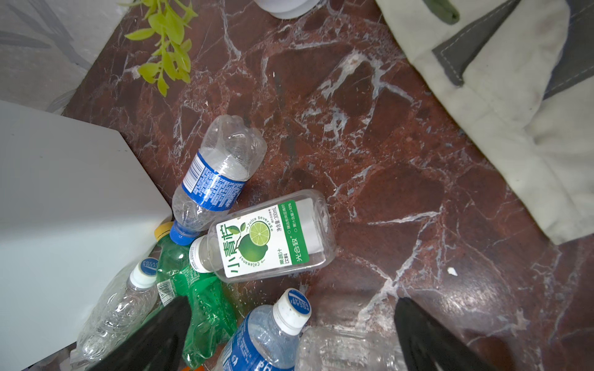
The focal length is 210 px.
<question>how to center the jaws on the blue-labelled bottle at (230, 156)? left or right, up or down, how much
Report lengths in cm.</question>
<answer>Left by 5.4 cm / up by 2.2 cm</answer>
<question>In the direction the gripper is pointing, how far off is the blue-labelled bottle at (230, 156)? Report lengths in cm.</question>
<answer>Approximately 12.8 cm</answer>
